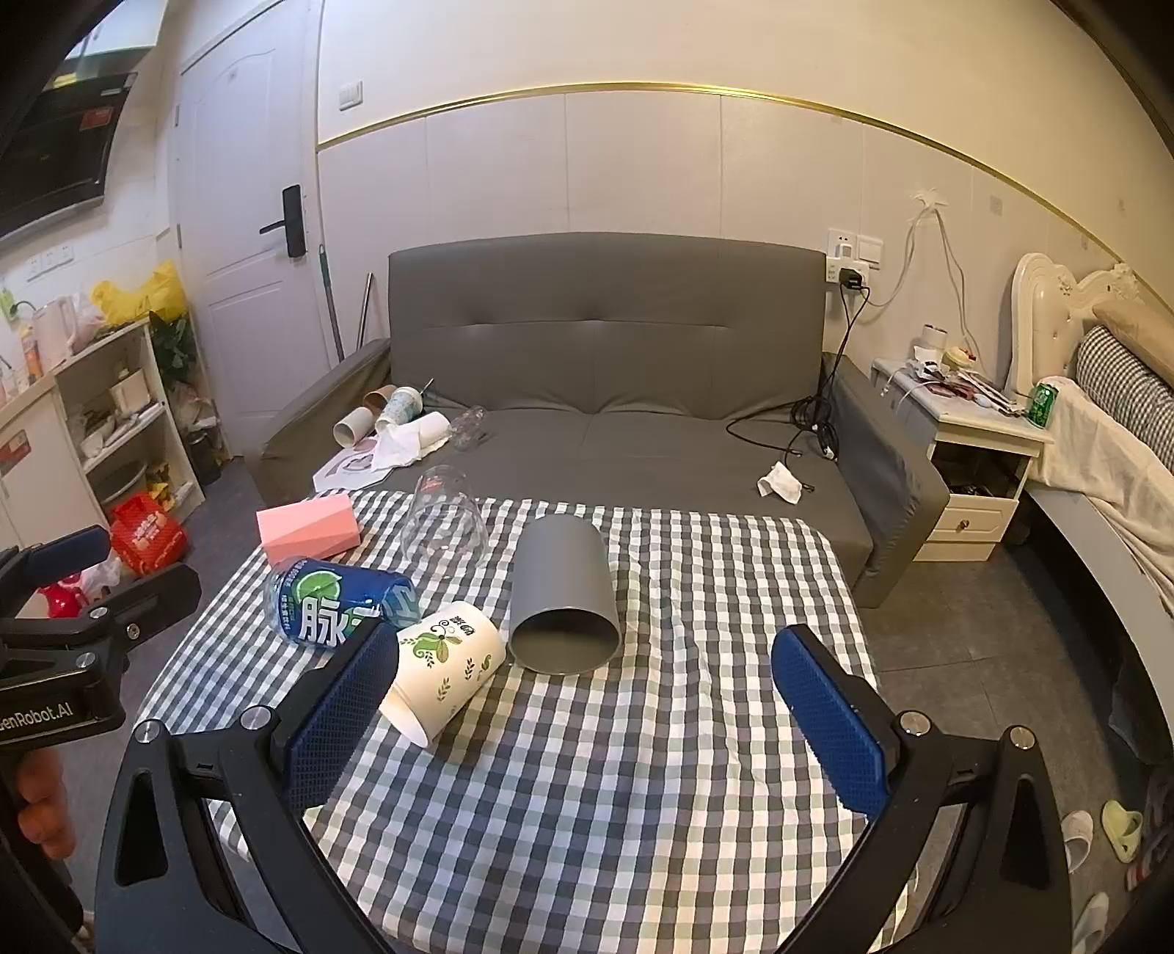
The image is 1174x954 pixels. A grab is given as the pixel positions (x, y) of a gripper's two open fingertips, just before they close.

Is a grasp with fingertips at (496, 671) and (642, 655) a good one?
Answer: No

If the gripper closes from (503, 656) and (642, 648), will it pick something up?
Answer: No

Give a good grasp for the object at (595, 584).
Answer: [[499, 594], [624, 583]]

